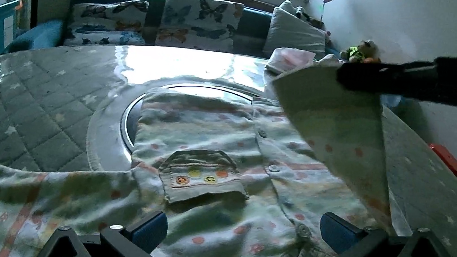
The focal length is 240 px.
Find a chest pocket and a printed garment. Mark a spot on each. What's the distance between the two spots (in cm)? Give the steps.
Chest pocket: pixel (190, 174), depth ≈ 23.0 cm
Printed garment: pixel (247, 193), depth ≈ 22.6 cm
Gap across the image ≈ 5.8 cm
Depth gap = 23.0 − 22.6 = 0.4 cm
Straight-line distance = √(gap across the image² + depth gap²) = √(5.8² + 0.4²) = 5.8 cm
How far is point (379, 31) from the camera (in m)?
1.69
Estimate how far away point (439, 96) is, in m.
0.08
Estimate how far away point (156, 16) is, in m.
1.50
